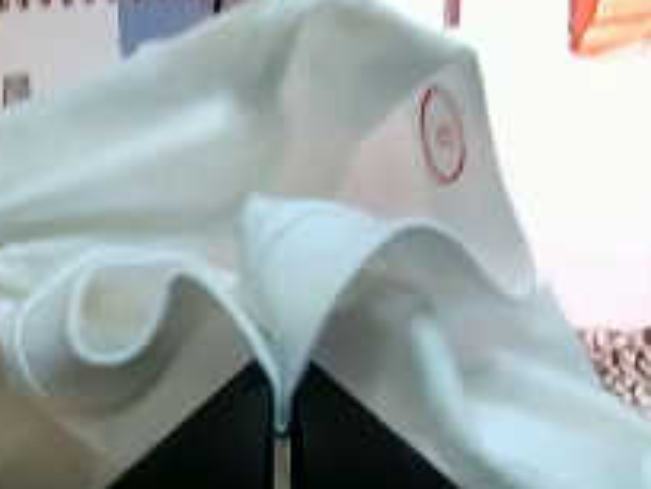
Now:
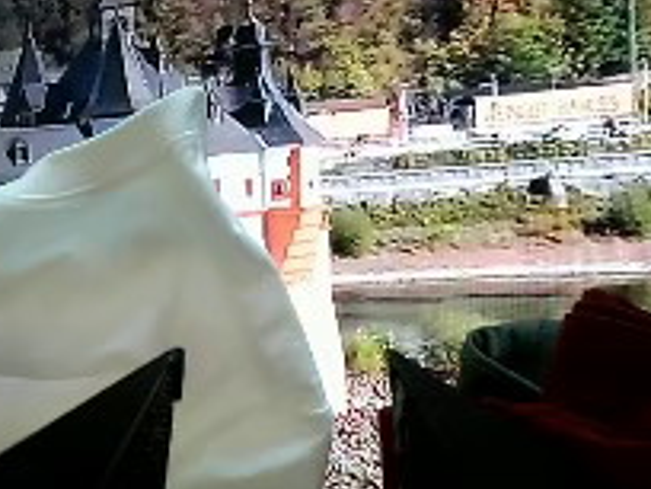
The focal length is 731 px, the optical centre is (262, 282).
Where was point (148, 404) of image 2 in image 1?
on the gripper
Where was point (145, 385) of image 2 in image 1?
on the gripper
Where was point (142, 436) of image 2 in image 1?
on the gripper
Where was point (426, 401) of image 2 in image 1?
on the gripper
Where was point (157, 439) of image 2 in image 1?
on the gripper
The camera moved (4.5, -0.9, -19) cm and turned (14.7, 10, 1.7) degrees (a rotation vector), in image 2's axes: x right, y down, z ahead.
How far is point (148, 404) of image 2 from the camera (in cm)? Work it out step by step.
In image 1: it moves with the camera, so can't triangulate
Depth ≈ 13.7 cm
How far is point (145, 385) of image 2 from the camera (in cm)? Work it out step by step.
In image 1: it moves with the camera, so can't triangulate
Depth ≈ 14.4 cm
